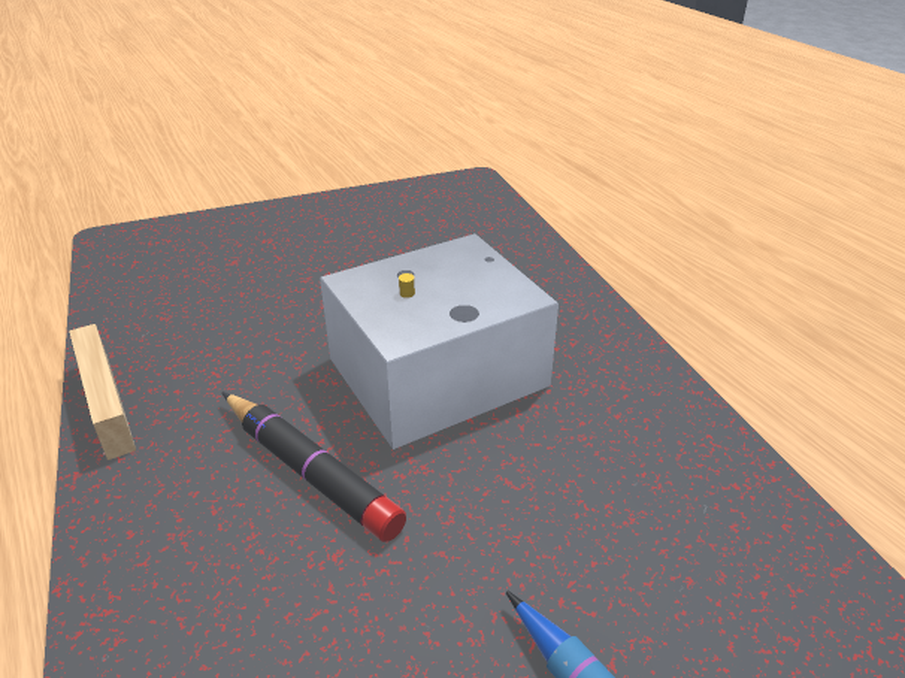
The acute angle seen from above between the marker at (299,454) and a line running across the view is 43 degrees.
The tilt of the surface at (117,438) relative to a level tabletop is 90 degrees.
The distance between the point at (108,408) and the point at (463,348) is 15.5 centimeters.
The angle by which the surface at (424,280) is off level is 0 degrees.
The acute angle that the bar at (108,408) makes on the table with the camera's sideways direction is 61 degrees.
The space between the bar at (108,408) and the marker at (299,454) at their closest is 4.2 centimeters.
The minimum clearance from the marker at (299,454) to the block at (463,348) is 2.5 centimeters.
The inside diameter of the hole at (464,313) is 1.3 centimeters.
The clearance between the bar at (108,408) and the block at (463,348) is 9.8 centimeters.
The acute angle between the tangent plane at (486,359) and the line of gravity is 0 degrees.
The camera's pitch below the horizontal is 37 degrees.
